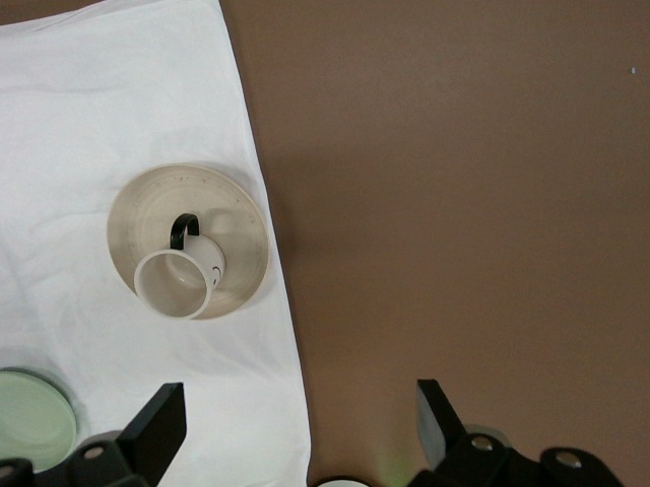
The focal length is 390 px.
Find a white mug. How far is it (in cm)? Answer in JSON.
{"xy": [175, 283], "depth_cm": 56.1}
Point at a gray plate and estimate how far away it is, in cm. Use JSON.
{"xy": [143, 208], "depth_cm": 54.1}
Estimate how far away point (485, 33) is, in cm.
46.8
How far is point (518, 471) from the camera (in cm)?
9.9
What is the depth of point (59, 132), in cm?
51.8
